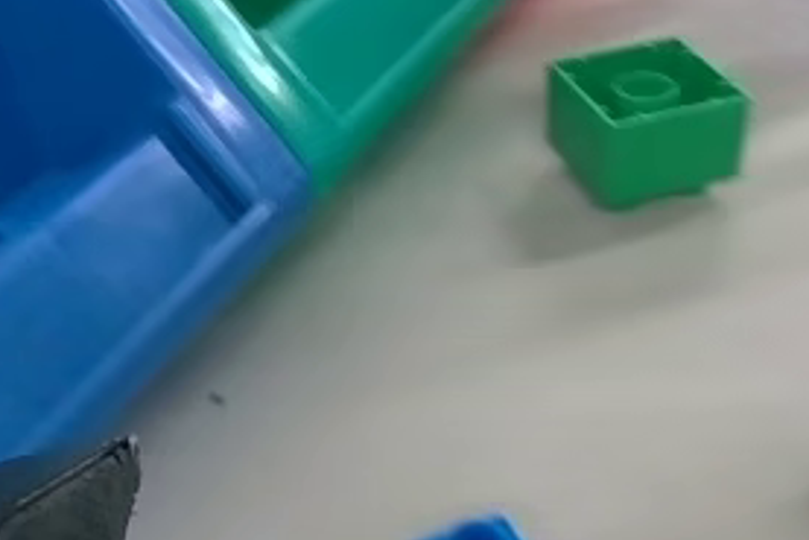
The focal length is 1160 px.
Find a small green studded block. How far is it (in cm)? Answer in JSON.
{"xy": [643, 115], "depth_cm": 23.8}
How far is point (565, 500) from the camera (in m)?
0.182
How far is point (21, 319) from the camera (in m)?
0.154
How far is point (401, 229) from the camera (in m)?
0.243
